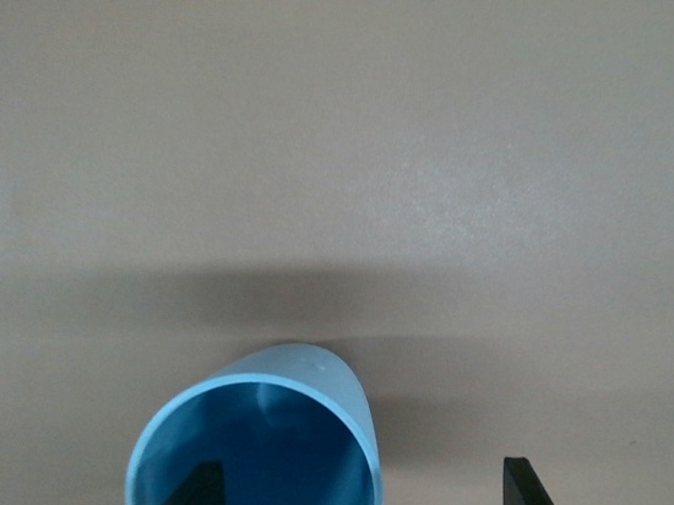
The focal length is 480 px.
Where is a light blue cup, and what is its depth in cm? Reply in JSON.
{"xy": [282, 416], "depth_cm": 23.6}
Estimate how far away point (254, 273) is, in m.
0.232
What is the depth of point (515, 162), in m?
0.228
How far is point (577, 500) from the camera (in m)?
0.248
